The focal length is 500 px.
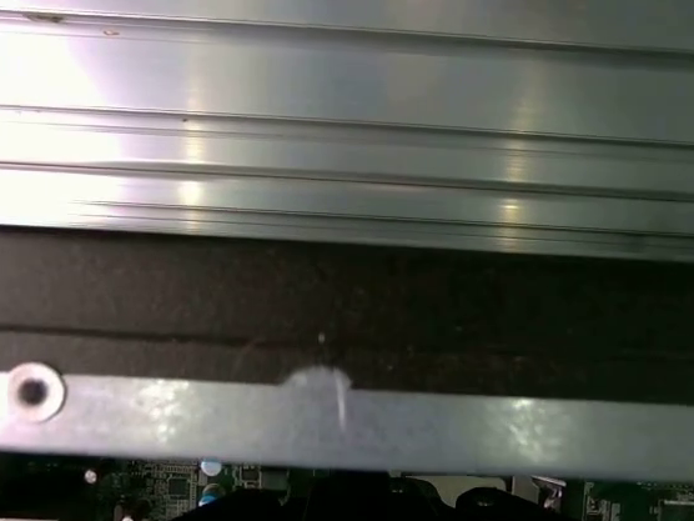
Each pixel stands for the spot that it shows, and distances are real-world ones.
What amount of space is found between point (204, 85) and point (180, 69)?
0.012m

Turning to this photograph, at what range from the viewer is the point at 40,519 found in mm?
155

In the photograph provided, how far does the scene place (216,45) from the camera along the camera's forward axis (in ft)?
0.675

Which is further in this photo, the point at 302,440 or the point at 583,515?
the point at 583,515

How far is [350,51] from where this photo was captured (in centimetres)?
21.0

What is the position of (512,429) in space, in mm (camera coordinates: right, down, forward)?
(14, 14, 42)

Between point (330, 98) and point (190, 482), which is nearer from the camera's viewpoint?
point (190, 482)

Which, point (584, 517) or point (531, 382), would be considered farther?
point (584, 517)

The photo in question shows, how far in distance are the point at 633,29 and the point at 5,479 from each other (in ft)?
0.998

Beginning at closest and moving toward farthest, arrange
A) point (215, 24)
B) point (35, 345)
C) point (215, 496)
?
point (35, 345) → point (215, 496) → point (215, 24)

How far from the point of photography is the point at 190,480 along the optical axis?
18.7 cm

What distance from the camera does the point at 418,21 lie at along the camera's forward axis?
0.209 metres

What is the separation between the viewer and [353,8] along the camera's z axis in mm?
206

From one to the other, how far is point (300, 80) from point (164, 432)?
7.66 inches

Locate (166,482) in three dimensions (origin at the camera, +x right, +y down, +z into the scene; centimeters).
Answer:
(-7.0, 8.6, 18.6)

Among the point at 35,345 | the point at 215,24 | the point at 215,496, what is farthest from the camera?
the point at 215,24

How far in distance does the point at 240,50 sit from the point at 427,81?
0.266 ft

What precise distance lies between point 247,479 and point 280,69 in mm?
168

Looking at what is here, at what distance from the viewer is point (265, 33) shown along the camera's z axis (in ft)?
0.678

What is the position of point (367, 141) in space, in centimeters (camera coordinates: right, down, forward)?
(0.9, -5.3, 22.0)

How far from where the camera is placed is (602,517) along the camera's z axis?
0.197m

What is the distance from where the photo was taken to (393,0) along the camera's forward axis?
0.207 m
